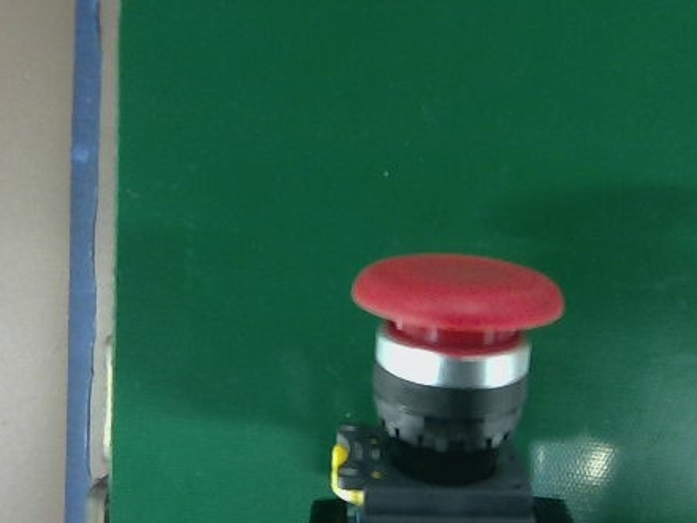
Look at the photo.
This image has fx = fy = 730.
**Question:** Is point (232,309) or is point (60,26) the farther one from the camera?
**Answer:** point (60,26)

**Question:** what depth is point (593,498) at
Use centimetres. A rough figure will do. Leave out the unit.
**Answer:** 18

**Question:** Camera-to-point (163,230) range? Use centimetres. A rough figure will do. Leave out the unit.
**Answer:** 19

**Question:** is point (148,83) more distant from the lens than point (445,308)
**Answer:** Yes

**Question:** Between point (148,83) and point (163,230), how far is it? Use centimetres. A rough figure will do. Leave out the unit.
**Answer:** 4

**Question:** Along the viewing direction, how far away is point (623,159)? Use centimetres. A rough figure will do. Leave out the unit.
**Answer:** 17

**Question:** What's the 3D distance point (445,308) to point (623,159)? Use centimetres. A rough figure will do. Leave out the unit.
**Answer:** 6

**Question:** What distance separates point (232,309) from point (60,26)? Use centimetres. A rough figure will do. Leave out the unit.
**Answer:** 13

